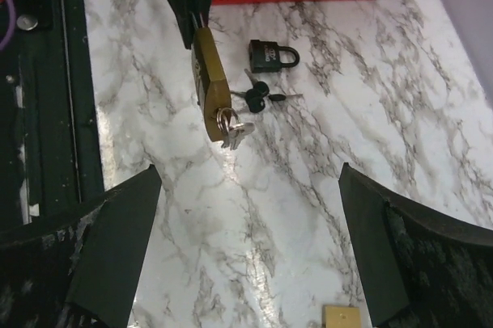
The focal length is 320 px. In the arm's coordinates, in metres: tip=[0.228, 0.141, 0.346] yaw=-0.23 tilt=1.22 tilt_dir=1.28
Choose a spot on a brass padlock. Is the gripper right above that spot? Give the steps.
Brass padlock: at (211, 83)
Where the gripper would land: (215, 226)
Offset right in the image ≈ -0.019 m
Offset up in the image ≈ 0.052 m
Image right, in the arm's axes = (cos(yaw), sin(yaw)) = (cos(-0.23), sin(-0.23)) = (0.974, -0.228)
Image up, in the arm's axes = (-sin(yaw), cos(yaw)) = (0.228, 0.974)
Move = offset right × image right + offset up × image up = -0.019 × (0.974, -0.228) + 0.052 × (0.228, 0.974) = (-0.007, 0.055) m
Goal = tip + move = (0.228, 0.141) + (-0.007, 0.055) = (0.221, 0.196) m
Length of the move = √((-0.007)² + 0.055²) = 0.055 m
Lined up (within 0.02 m)? 0.055 ≥ 0.02, so no
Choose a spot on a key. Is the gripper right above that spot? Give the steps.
Key: at (274, 97)
Where the gripper would land: (215, 226)
Offset right in the image ≈ 0.086 m
Offset up in the image ≈ 0.207 m
Image right, in the arm's axes = (cos(yaw), sin(yaw)) = (cos(-0.23), sin(-0.23)) = (0.974, -0.228)
Image up, in the arm's axes = (-sin(yaw), cos(yaw)) = (0.228, 0.974)
Move = offset right × image right + offset up × image up = 0.086 × (0.974, -0.228) + 0.207 × (0.228, 0.974) = (0.131, 0.182) m
Goal = tip + move = (0.228, 0.141) + (0.131, 0.182) = (0.359, 0.323) m
Length of the move = √(0.131² + 0.182²) = 0.224 m
Lined up (within 0.02 m)? 0.224 ≥ 0.02, so no
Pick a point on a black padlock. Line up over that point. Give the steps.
Black padlock: at (265, 52)
Where the gripper would land: (215, 226)
Offset right in the image ≈ 0.069 m
Offset up in the image ≈ 0.281 m
Image right, in the arm's axes = (cos(yaw), sin(yaw)) = (cos(-0.23), sin(-0.23)) = (0.974, -0.228)
Image up, in the arm's axes = (-sin(yaw), cos(yaw)) = (0.228, 0.974)
Move = offset right × image right + offset up × image up = 0.069 × (0.974, -0.228) + 0.281 × (0.228, 0.974) = (0.131, 0.258) m
Goal = tip + move = (0.228, 0.141) + (0.131, 0.258) = (0.359, 0.399) m
Length of the move = √(0.131² + 0.258²) = 0.289 m
Lined up already (within 0.02 m)? 0.289 ≥ 0.02, so no
